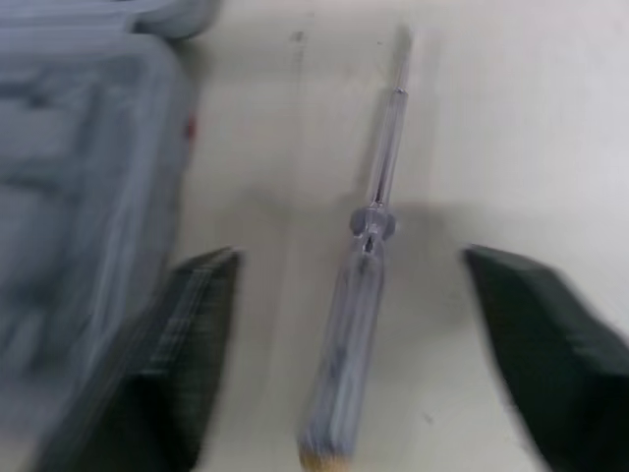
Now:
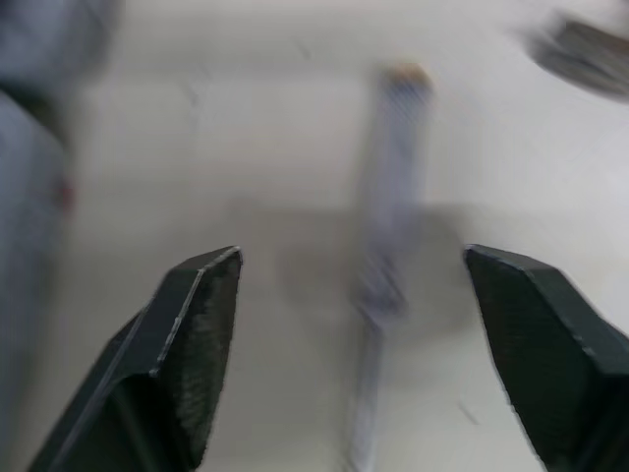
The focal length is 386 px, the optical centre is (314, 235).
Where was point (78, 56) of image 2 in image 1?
[207, 15]
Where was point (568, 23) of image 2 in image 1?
out of view
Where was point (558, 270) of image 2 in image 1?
on the gripper
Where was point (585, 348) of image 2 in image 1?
on the gripper
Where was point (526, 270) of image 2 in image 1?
on the gripper
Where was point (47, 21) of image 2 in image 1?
out of view
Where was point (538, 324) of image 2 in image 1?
on the gripper
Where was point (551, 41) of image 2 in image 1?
out of view
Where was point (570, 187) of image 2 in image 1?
out of view
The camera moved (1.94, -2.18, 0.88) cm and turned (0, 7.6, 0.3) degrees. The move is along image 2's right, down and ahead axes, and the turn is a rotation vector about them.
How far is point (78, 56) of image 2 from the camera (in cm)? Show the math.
Same point in image 1: (207, 15)
Lens distortion: small
Without the rotation = (207, 15) rotated by (0, -7.6, -0.3) degrees = (148, 5)
Parallax in x = 148 - 78 = 70 px
Pixels from centre = 148 - 314 = -166 px
Depth = (focal length · move right - pixels from centre · move ahead) / parallax = (386 · 1.94 - (-166) · 0.88) / 70 = (748.84 - (-146.08)) / 70 = 894.92 / 70 = 12.8 cm
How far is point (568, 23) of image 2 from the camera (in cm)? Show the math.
Same point in image 1: out of view, so can't triangulate
Estimated depth ≈ 12.1 cm
